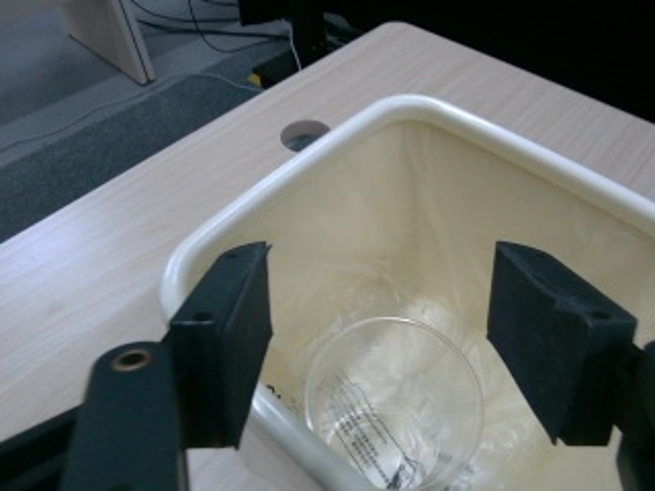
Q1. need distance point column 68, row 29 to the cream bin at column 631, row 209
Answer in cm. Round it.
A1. Approximately 224 centimetres.

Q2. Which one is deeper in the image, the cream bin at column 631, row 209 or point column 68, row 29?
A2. Point column 68, row 29.

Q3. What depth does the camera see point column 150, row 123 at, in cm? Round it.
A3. Approximately 153 centimetres.

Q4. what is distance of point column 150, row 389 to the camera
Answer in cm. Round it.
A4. Approximately 6 centimetres.

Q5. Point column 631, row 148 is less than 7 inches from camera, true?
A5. No.

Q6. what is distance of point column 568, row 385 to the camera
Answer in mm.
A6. Approximately 74 millimetres.

